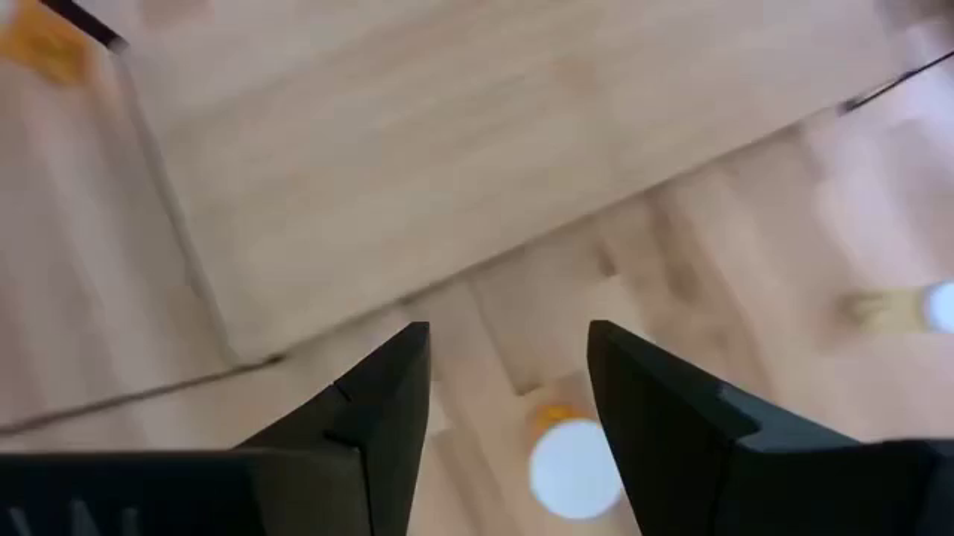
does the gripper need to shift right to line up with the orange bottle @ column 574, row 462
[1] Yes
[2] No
1
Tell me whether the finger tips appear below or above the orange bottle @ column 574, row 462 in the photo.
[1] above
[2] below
1
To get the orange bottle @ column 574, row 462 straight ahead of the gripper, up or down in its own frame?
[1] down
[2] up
1
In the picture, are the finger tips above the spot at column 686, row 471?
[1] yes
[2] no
1
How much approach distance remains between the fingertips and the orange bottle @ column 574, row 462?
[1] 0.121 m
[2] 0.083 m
2
